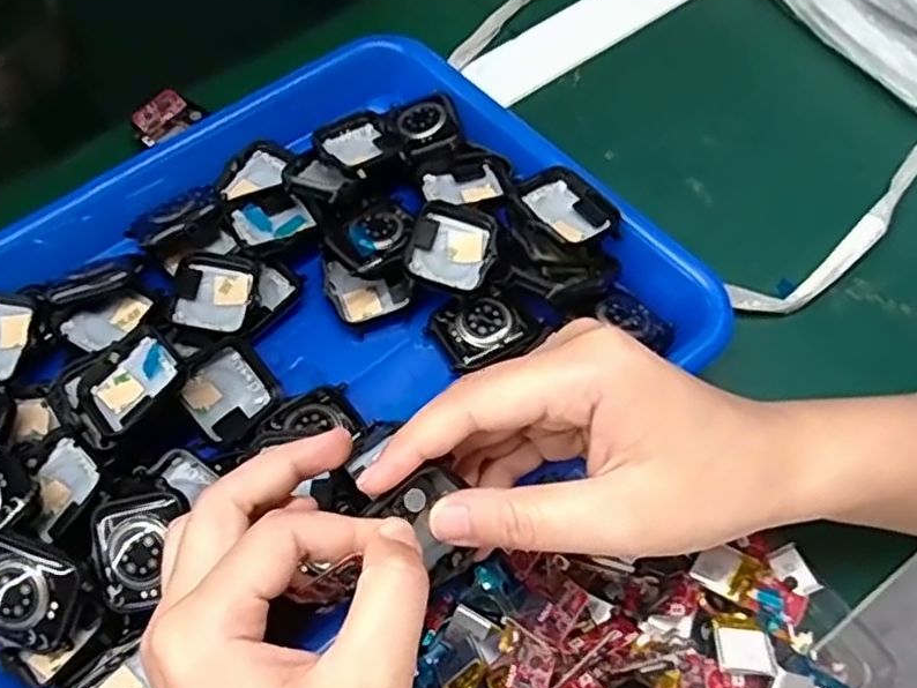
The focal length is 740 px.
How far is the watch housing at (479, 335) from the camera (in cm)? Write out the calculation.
Edge pixels: (447, 357), (524, 307)
Actual span ≈ 4.1 cm
Span in the image = sqrt((524 - 447)^2 + (357 - 307)^2) = 92 px
Depth = focal length * actual span / span in the image = 740 * 4.1 / 92 = 33.0 cm
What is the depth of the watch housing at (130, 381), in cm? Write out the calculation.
Edge pixels: (83, 422), (170, 346)
Actual span ≈ 4.6 cm
Span in the image = sqrt((170 - 83)^2 + (422 - 346)^2) = 116 px
Depth = focal length * actual span / span in the image = 740 * 4.6 / 116 = 29.3 cm
